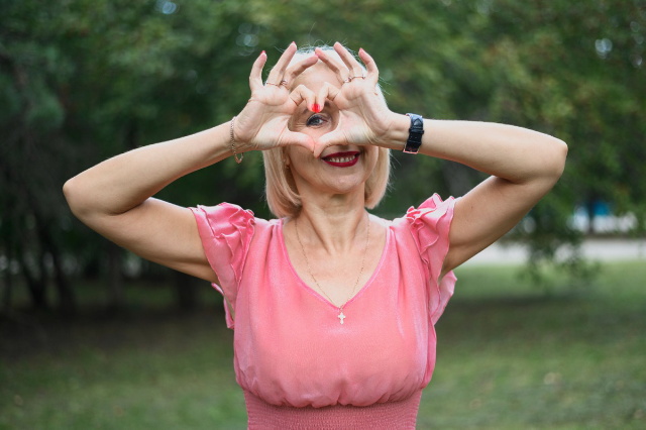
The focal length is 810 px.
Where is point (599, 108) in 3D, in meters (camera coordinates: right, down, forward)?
(3.40, -1.31, 9.98)

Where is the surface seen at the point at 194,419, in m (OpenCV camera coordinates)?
(-1.20, 1.91, 7.57)

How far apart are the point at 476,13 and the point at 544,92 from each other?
139 centimetres

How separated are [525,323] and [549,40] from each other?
4.71 m

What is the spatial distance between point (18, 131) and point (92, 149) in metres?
2.94

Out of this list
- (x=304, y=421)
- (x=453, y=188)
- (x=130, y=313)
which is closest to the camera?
(x=304, y=421)

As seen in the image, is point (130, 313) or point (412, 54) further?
point (130, 313)

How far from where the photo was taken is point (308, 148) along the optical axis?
213 centimetres

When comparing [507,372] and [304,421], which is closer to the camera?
[304,421]

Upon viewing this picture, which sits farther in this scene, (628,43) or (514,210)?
(628,43)

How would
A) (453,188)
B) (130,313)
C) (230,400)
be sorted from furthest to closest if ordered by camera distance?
(130,313) → (453,188) → (230,400)

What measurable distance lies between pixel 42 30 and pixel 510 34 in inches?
235

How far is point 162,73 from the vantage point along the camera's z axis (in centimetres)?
935

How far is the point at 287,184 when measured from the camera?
2.38 meters

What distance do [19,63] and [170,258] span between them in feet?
18.3

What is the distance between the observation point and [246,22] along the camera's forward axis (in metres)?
9.48

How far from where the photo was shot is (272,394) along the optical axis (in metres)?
2.17

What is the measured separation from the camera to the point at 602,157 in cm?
1004

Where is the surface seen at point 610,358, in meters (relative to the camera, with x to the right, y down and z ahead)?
(3.21, 1.61, 9.07)

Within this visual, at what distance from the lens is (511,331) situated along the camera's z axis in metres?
11.9

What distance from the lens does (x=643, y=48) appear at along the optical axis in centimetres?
882

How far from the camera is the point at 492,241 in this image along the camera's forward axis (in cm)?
232

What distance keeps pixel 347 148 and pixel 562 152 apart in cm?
57
